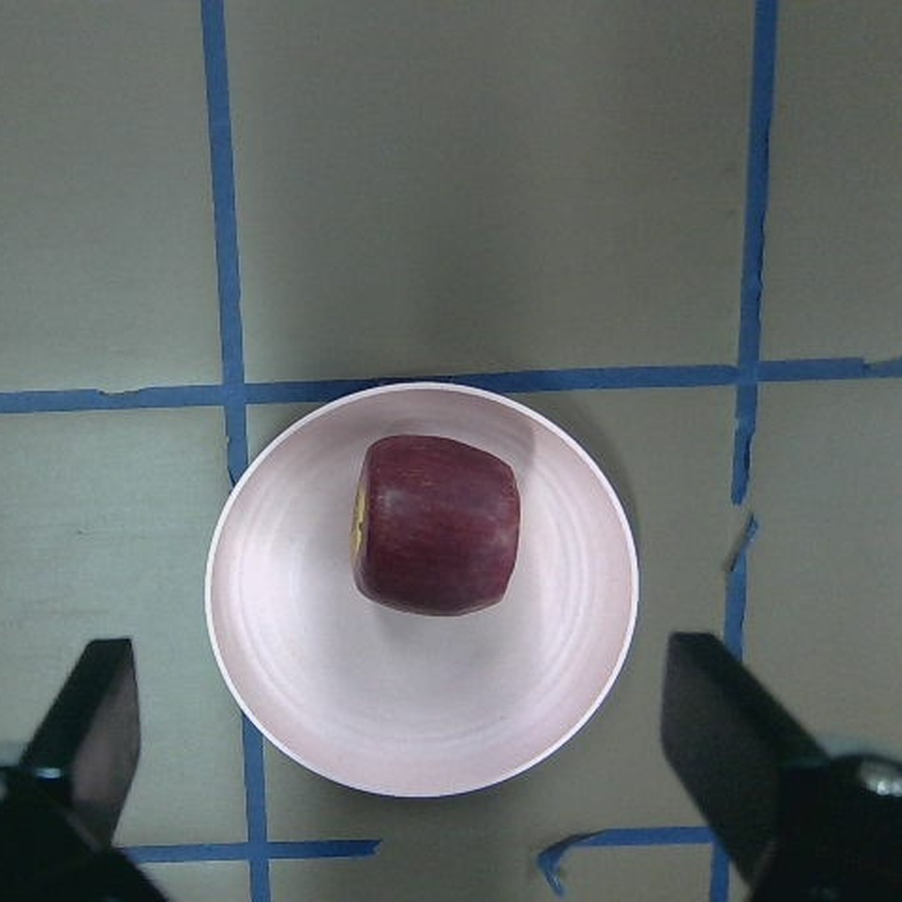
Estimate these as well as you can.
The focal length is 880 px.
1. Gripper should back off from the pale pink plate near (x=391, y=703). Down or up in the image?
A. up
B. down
A. up
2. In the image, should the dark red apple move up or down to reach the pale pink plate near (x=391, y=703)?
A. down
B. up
A. down
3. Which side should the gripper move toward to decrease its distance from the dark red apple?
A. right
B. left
A. right
